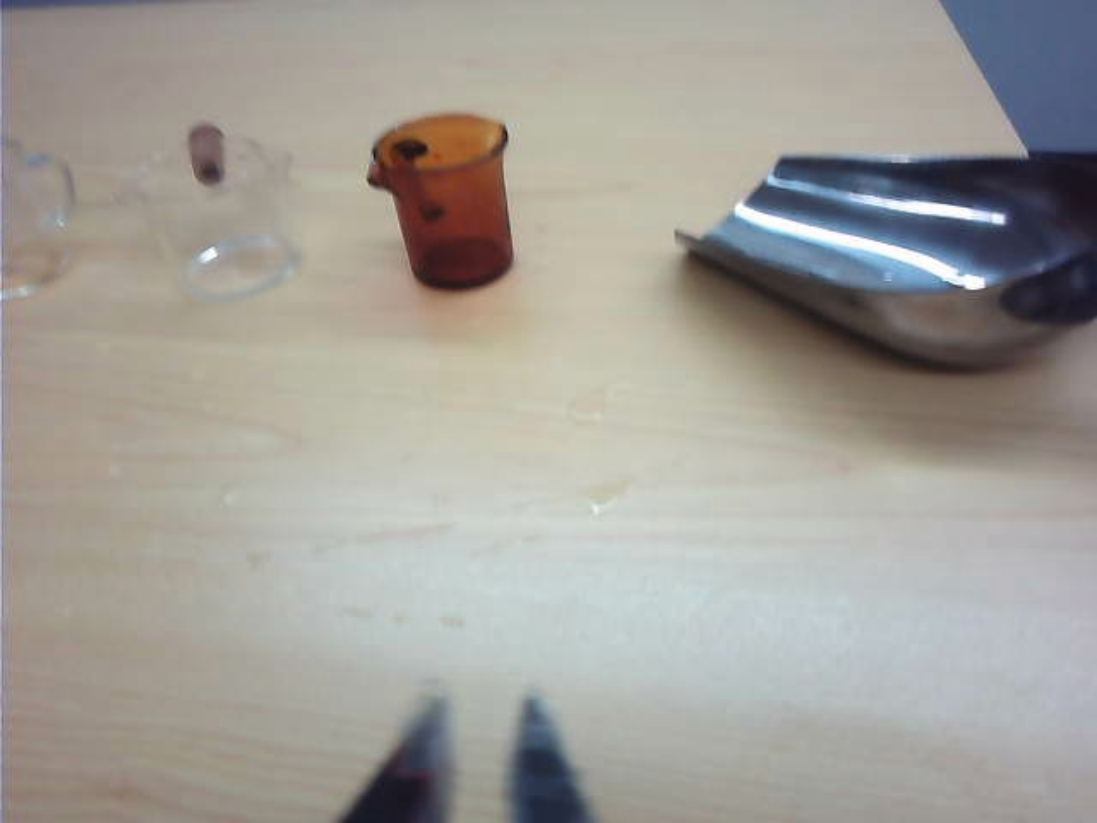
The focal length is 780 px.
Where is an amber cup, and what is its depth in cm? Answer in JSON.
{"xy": [439, 163], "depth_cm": 35.8}
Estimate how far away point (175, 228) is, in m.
0.431
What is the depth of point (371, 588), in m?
0.248
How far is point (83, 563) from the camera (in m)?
0.264
